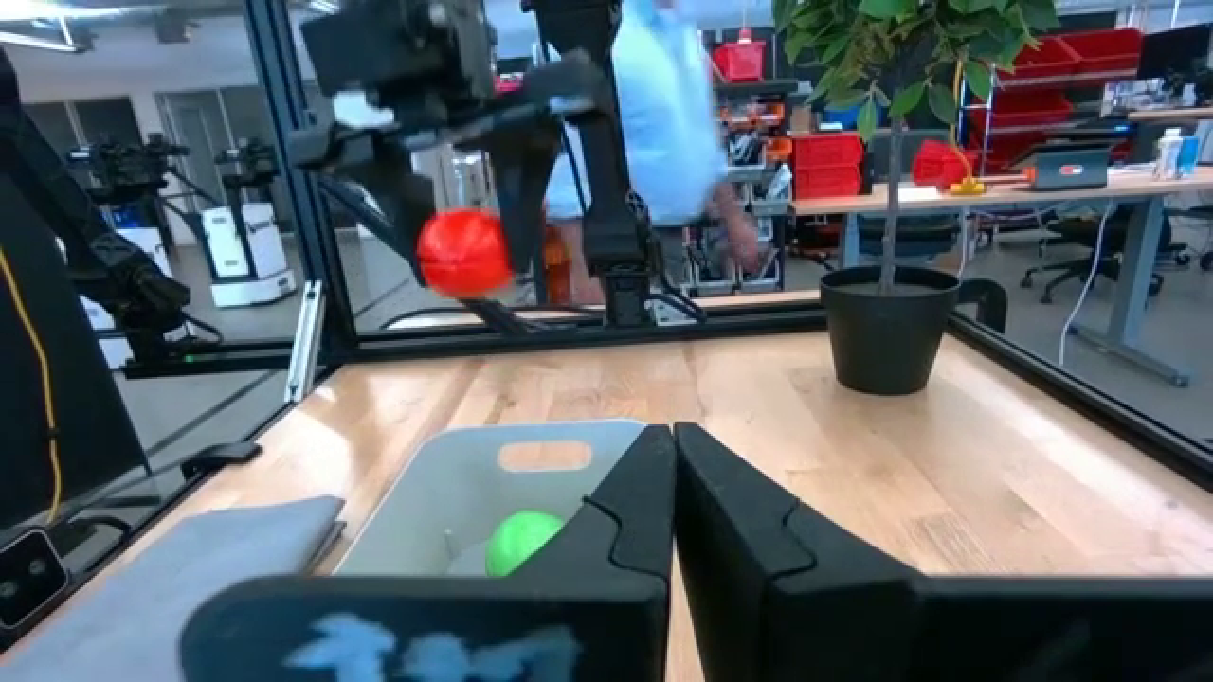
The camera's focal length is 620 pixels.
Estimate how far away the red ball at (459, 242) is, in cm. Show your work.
Physical size ≈ 4.8 cm
Endpoints: (453, 209), (471, 296)
Apparent size = √((471 - 453)² + (296 - 209)²) = 89 px
Depth = focal length · physical size / apparent size = 620 · 4.8 / 89 = 33.4 cm
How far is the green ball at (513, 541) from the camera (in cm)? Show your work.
Physical size ≈ 4.2 cm
Endpoints: (486, 564), (547, 513)
Apparent size = √((547 - 486)² + (564 - 513)²) = 80 px
Depth = focal length · physical size / apparent size = 620 · 4.2 / 80 = 32.5 cm
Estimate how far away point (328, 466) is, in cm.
51.2
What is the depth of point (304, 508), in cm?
42.0
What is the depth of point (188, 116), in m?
4.185
